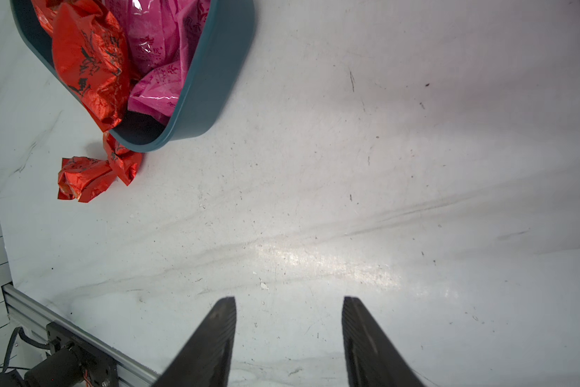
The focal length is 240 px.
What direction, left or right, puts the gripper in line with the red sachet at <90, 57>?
left
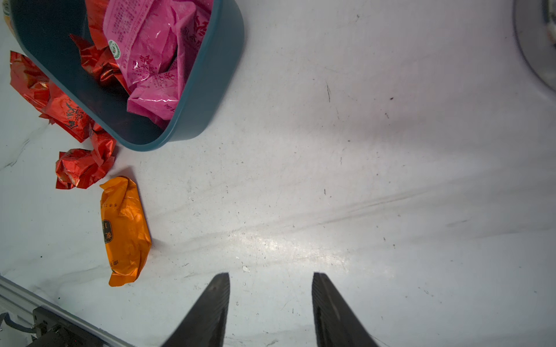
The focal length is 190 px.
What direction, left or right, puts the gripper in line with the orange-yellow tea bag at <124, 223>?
left
